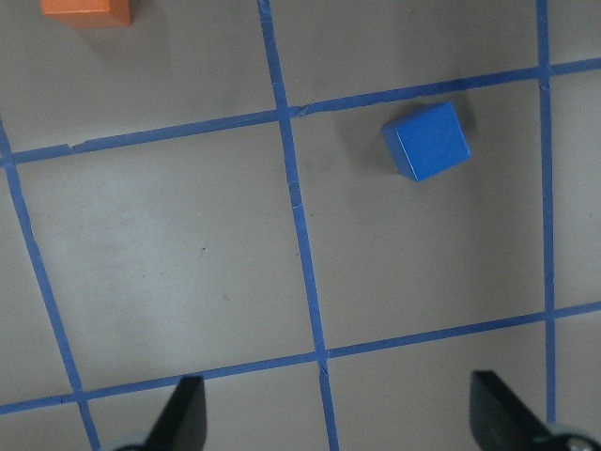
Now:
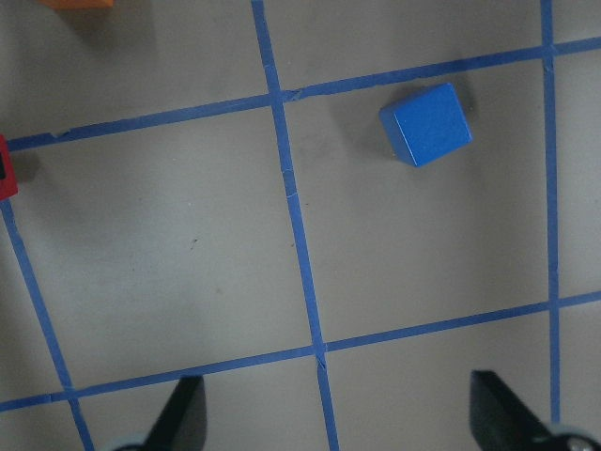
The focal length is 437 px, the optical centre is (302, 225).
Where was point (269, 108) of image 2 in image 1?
[276, 123]
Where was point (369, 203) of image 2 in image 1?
[371, 215]
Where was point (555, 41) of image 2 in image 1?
[551, 62]
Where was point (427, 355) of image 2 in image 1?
[426, 363]
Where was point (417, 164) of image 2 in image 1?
[417, 179]
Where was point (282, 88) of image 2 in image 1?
[289, 104]
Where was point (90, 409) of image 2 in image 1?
[99, 411]
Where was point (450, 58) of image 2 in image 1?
[450, 77]
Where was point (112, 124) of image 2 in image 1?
[126, 137]
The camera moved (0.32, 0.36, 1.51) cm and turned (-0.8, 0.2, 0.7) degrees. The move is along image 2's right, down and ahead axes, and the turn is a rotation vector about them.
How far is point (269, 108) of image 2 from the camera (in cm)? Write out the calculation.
Same point in image 1: (276, 123)
Lens distortion: small
With the camera's turn undone = (276, 123) rotated by (0.8, -0.2, -0.7) degrees = (273, 117)
Shift in y = 117 - 108 = 9 px, too small to triangulate
Depth ≈ 37.1 cm
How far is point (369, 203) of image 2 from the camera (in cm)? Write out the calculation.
Same point in image 1: (371, 215)
Lens distortion: small
With the camera's turn undone = (371, 215) rotated by (0.8, -0.2, -0.7) degrees = (369, 208)
Shift in y = 208 - 203 = 5 px, too small to triangulate
Depth ≈ 39.6 cm
